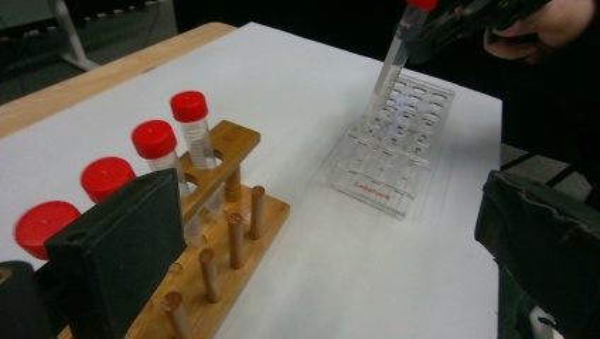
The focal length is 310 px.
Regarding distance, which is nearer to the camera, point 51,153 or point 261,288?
point 261,288

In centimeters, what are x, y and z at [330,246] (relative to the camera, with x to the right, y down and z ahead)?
(2.7, 6.8, 27.5)

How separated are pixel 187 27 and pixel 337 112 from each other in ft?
4.330

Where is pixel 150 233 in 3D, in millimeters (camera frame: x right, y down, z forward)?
(-35, 15, 71)

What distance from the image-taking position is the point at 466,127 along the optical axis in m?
0.440

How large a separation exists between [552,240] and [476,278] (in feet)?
0.778

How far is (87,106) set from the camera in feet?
1.243

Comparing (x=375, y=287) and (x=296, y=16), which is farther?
(x=296, y=16)

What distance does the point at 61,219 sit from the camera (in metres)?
0.115

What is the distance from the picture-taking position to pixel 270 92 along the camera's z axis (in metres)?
0.452

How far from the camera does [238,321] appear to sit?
0.221 meters

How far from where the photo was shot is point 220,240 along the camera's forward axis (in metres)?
0.249

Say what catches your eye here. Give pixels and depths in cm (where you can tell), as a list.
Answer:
- lifted tube (392, 64): 25.3 cm
- clear rack (395, 151)
- wooden rack (234, 212)

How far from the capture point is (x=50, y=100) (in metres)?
0.411

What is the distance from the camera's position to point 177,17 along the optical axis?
1414 mm

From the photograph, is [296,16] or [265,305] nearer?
[265,305]

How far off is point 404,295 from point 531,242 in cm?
20.0

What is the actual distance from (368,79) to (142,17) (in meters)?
2.251
